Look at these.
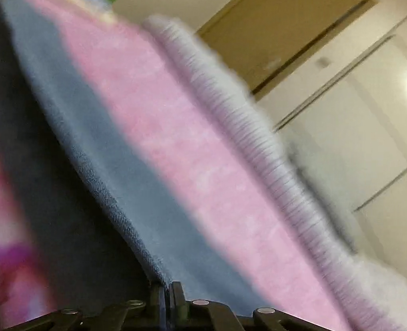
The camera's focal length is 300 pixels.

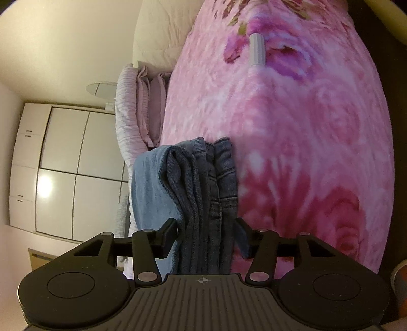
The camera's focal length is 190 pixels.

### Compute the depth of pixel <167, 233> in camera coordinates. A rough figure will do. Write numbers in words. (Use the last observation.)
Eleven centimetres.

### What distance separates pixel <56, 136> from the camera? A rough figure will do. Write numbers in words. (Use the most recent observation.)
One hundred sixty-five centimetres.

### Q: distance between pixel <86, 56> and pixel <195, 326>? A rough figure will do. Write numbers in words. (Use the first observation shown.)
Fifty-four centimetres.

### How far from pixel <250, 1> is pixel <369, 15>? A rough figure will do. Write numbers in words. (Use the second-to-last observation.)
Ninety-one centimetres.

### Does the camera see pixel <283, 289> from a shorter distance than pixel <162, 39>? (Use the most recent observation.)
Yes.

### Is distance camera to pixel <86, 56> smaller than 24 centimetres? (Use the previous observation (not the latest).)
No.

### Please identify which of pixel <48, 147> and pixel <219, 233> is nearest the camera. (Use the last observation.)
Pixel <219, 233>.

